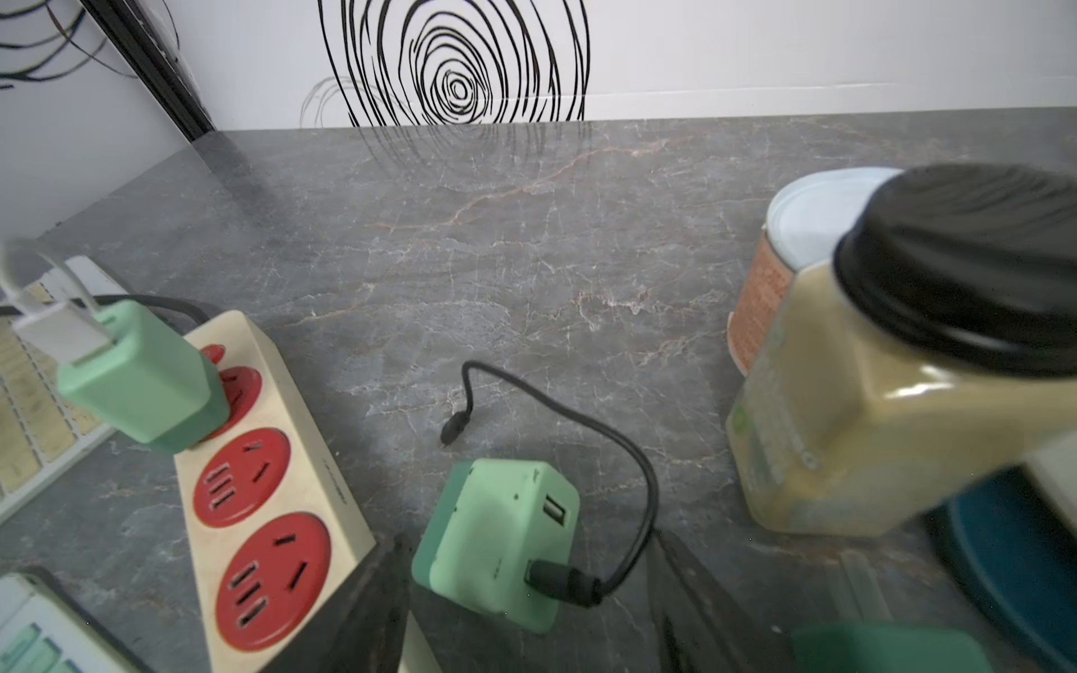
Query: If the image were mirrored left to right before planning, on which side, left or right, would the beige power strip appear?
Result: right
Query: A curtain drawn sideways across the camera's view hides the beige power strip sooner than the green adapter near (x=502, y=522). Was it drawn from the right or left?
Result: left
